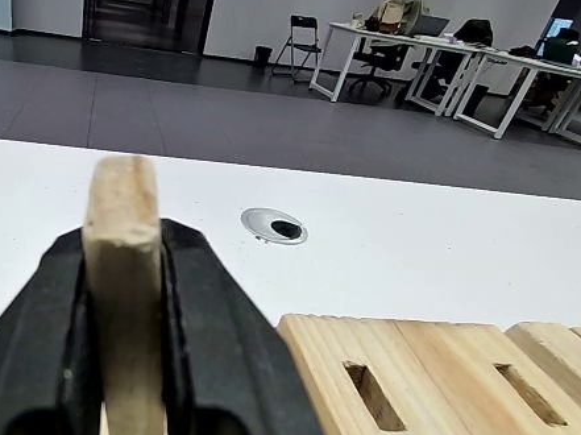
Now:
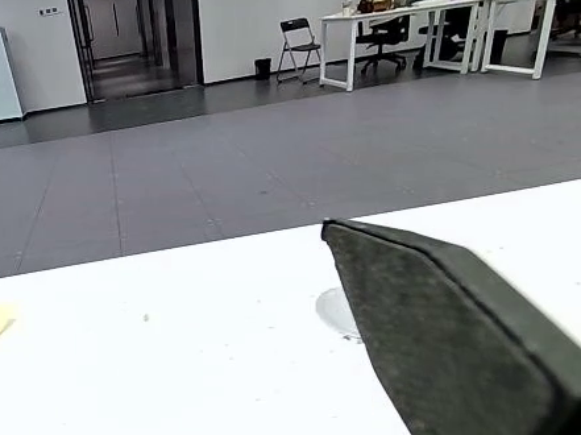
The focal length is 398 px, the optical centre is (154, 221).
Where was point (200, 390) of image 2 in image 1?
hidden
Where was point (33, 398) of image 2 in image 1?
out of view
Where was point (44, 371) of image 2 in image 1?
[2, 205]
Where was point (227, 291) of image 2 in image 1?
[174, 191]
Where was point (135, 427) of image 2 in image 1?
hidden
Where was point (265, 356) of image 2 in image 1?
hidden
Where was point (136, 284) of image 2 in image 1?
hidden
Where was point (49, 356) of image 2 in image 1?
[8, 197]
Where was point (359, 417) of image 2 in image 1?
[248, 281]
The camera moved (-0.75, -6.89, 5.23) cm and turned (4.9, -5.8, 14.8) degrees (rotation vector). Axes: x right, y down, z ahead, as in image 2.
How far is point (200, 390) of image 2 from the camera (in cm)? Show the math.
In image 1: hidden, so can't triangulate
Depth by eye ≈ 26.7 cm
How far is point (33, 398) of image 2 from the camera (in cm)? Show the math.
In image 1: out of view, so can't triangulate
Depth by eye ≈ 28.2 cm
